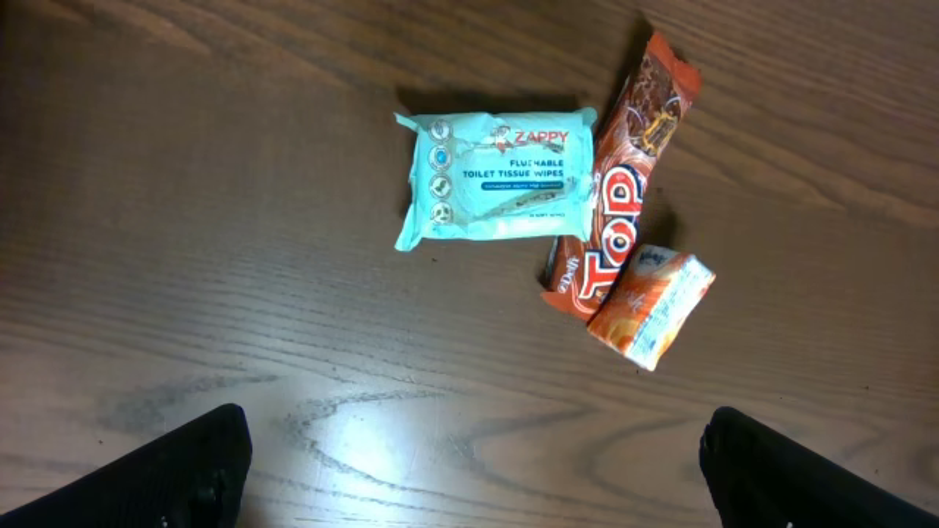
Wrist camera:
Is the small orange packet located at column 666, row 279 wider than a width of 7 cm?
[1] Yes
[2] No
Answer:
[2] No
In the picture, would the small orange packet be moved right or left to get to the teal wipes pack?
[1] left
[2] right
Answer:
[1] left
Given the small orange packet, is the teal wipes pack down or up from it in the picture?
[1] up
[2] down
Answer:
[1] up
